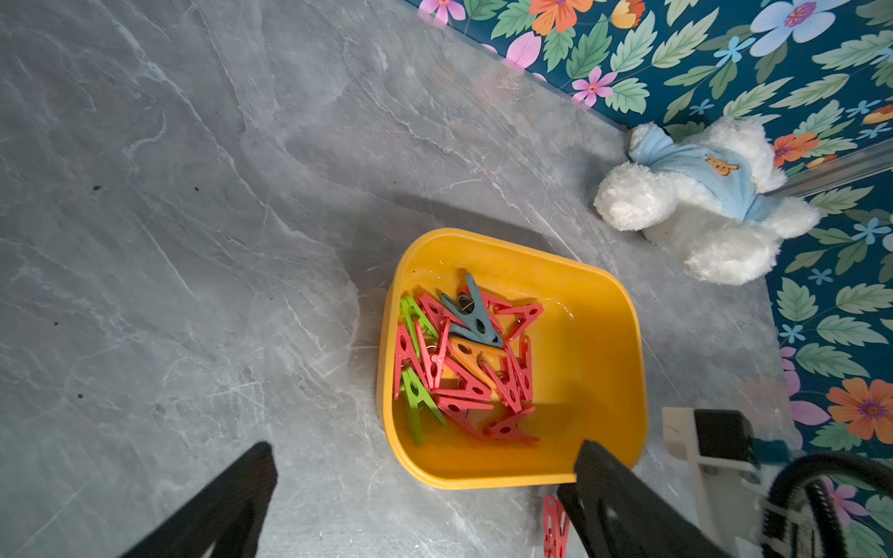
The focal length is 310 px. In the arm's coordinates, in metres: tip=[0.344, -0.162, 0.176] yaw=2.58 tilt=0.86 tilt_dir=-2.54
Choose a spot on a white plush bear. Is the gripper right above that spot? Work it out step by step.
White plush bear: pixel (691, 203)
Where the gripper would land: (341, 413)
Offset right in the picture ≈ 0.386 m
Offset up in the picture ≈ 0.215 m
Picture right, in the arm's axes = (cos(yaw), sin(yaw)) = (cos(2.58), sin(2.58)) = (-0.846, 0.533)
Picture up, in the arm's axes = (-sin(yaw), cos(yaw)) = (-0.533, -0.846)
Move = offset right × picture right + offset up × picture up = 0.386 × (-0.846, 0.533) + 0.215 × (-0.533, -0.846) = (-0.441, 0.024) m
New position = tip + move = (0.344, -0.162) + (-0.441, 0.024) = (-0.097, -0.138) m
Length of the move = √((-0.441)² + 0.024²) = 0.442 m
Lined up (within 0.02 m)? 0.442 ≥ 0.02, so no
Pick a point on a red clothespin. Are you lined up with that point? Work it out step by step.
Red clothespin: pixel (554, 526)
Where the gripper would land: (341, 413)
Offset right in the picture ≈ 0.186 m
Offset up in the picture ≈ -0.092 m
Picture right, in the arm's axes = (cos(yaw), sin(yaw)) = (cos(2.58), sin(2.58)) = (-0.846, 0.533)
Picture up, in the arm's axes = (-sin(yaw), cos(yaw)) = (-0.533, -0.846)
Move = offset right × picture right + offset up × picture up = 0.186 × (-0.846, 0.533) + (-0.092) × (-0.533, -0.846) = (-0.108, 0.177) m
New position = tip + move = (0.344, -0.162) + (-0.108, 0.177) = (0.236, 0.015) m
Length of the move = √((-0.108)² + 0.177²) = 0.207 m
Lined up (within 0.02 m)? 0.207 ≥ 0.02, so no
